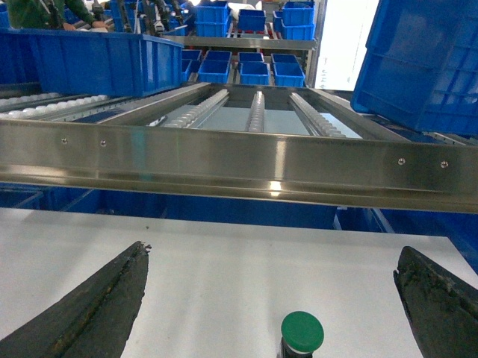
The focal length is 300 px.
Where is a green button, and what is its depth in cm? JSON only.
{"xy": [302, 333], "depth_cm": 26.6}
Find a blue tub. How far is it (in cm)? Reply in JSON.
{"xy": [426, 60], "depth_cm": 46.7}
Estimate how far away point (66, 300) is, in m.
0.072
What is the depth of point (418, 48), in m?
0.483
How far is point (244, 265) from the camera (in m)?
0.431
